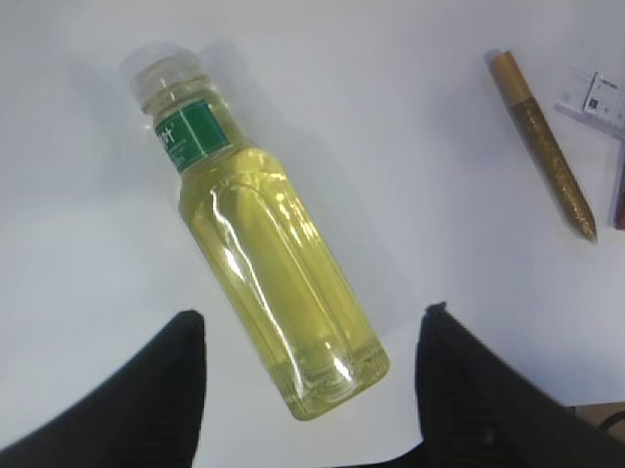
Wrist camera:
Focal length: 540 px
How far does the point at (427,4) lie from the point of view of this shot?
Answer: about 13.3in
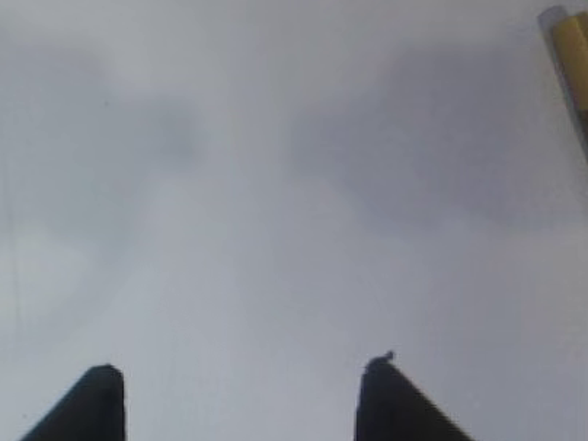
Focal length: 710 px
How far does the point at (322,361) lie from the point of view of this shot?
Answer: about 9.8in
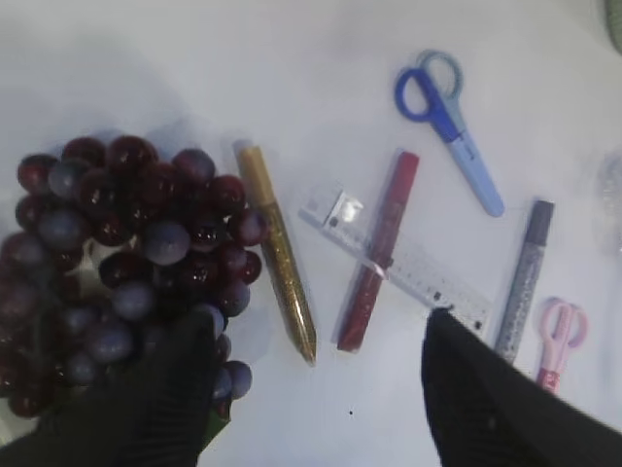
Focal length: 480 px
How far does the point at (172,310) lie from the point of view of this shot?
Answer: about 8.2in
